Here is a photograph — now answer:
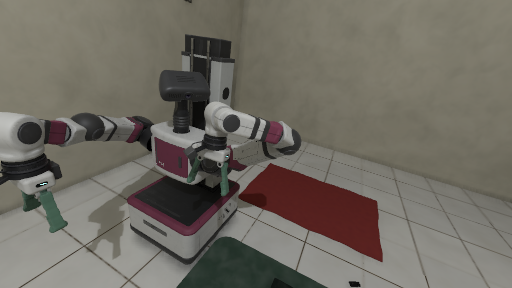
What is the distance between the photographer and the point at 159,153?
0.867 m

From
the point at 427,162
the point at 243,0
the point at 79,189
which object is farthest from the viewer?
the point at 243,0

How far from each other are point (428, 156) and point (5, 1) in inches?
120.72

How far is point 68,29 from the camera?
3.458ft

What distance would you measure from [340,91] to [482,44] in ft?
3.559

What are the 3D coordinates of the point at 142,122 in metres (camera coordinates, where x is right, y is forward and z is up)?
(-0.482, 0.874, 0.091)

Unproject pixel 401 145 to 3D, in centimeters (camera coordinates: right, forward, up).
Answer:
(148.5, 210.1, -1.5)

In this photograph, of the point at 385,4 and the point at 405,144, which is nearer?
the point at 385,4

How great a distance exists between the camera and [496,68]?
1648 mm

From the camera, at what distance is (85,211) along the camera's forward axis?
1122 millimetres

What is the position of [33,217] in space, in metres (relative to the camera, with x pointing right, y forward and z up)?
(-1.128, 1.043, -0.373)

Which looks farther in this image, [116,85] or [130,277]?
[116,85]

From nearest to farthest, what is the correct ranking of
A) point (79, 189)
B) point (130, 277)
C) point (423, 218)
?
point (130, 277), point (79, 189), point (423, 218)

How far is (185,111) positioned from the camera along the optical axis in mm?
808

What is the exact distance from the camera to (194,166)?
60.0 cm

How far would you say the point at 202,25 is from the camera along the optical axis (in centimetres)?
186.7

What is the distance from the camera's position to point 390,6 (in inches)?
71.04

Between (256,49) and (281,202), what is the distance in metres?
1.837

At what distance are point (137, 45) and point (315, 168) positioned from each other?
1722 mm

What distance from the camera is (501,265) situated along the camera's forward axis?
118.7 cm

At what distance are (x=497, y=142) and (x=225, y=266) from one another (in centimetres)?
249.8

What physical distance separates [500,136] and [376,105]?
0.986 m

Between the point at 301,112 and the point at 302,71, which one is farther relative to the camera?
the point at 301,112
